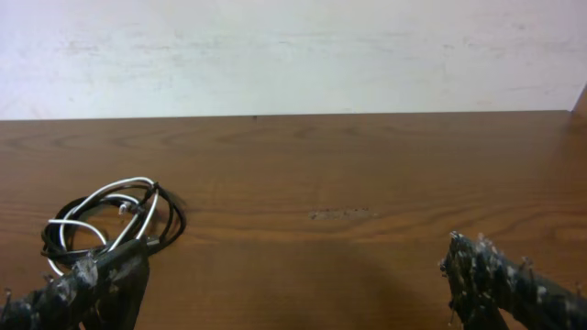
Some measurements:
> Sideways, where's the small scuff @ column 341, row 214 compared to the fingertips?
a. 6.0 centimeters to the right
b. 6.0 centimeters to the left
a
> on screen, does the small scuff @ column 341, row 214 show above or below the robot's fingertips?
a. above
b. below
a
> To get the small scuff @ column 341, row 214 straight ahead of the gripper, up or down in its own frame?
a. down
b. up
a
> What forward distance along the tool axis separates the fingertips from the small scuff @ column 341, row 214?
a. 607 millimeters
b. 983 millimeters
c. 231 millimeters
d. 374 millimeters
c
